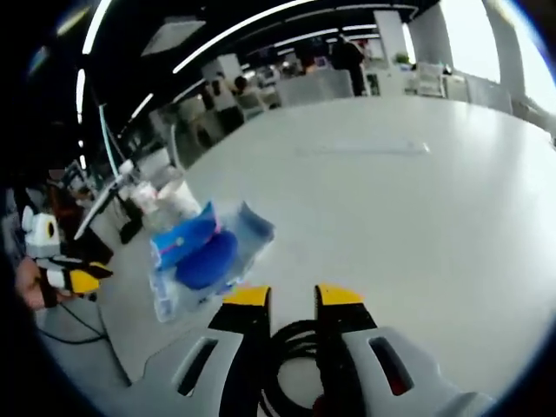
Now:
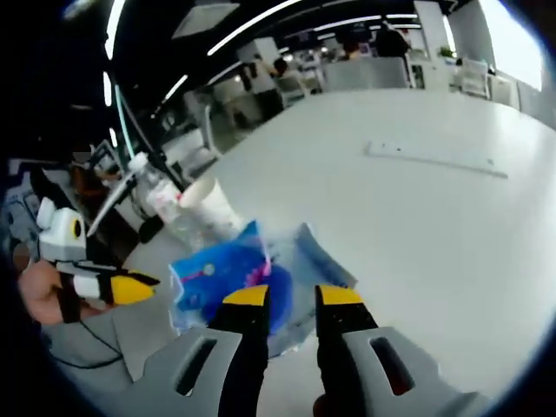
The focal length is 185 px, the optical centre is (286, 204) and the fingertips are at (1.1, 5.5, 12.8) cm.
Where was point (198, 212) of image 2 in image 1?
[171, 201]
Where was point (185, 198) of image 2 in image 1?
[161, 193]
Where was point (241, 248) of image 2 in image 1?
[201, 222]
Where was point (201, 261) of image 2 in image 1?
[174, 235]
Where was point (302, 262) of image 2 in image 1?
[243, 226]
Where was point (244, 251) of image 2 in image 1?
[203, 224]
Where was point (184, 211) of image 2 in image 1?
[161, 203]
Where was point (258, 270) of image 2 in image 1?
[212, 234]
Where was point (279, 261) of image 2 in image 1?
[228, 227]
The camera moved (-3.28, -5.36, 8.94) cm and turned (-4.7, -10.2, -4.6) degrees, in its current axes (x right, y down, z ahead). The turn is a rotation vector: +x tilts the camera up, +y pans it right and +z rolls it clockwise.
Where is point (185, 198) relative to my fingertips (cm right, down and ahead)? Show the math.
In image 1: (161, 193)
Lens distortion: too large to triangulate
Estimated depth ~ 25.0 cm
Right of the camera ~ -15.2 cm
Down from the camera ~ -0.8 cm
From the fingertips = (right, down, depth) - fingertips = (-15.2, -0.8, 25.0) - (1.1, 5.5, 12.8) = (-16.3, -6.3, 12.2) cm
Would the fingertips close on that exact spot? no
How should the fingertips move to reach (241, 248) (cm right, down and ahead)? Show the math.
In image 1: (201, 222)
Lens distortion: small
Without the rotation = (201, 222) rotated by (4.7, 10.2, 4.6) degrees = (238, 201)
Parallax in y = 201 - 248 = -47 px
Pixels from centre = 201 - 204 = -3 px
Depth = (focal length * move down - pixels from centre * move ahead) / parallax = (185 * (-5.36) - (-3) * 8.94) / (-47) = (-991.6 - (-26.82)) / (-47) = -964.78 / (-47) = 20.5 cm
Right of the camera ~ -5.1 cm
Down from the camera ~ 5.2 cm
From the fingertips = (right, down, depth) - fingertips = (-5.1, 5.2, 20.5) - (1.1, 5.5, 12.8) = (-6.2, -0.3, 7.7) cm
Would the fingertips close on that exact spot? no
